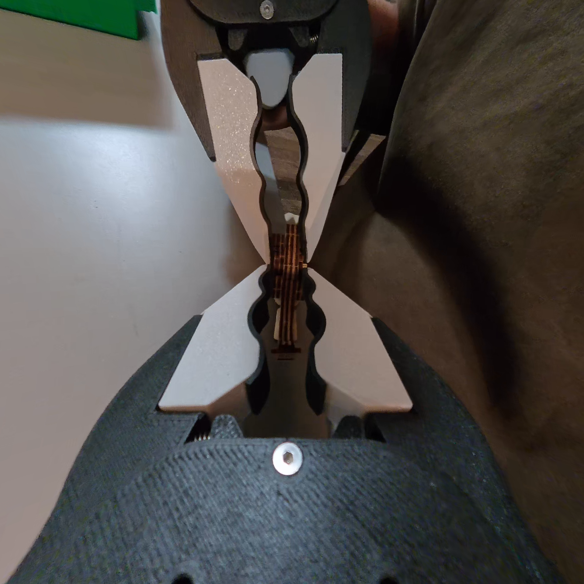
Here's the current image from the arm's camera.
i need the depth for the wooden model at (288, 268)
A: 7.6 centimetres
B: 14.4 centimetres
Answer:
B
i need the depth for the spot at (200, 49)
A: 10.8 centimetres
B: 15.5 centimetres
Answer:
A
i need the depth for the spot at (480, 116)
A: 14.2 centimetres
B: 7.3 centimetres
Answer:
A
i need the depth for the spot at (42, 165)
A: 16.3 centimetres
B: 8.5 centimetres
Answer:
A
i need the depth for the spot at (20, 420)
A: 43.9 centimetres
B: 11.1 centimetres
C: 22.0 centimetres
Answer:
B
i need the depth for the spot at (264, 61)
A: 2.9 centimetres
B: 26.5 centimetres
C: 12.7 centimetres
D: 6.1 centimetres
Answer:
C
How far off is the spot at (181, 87) from whoever took this picture?
A: 6.0 centimetres
B: 11.2 centimetres
Answer:
B
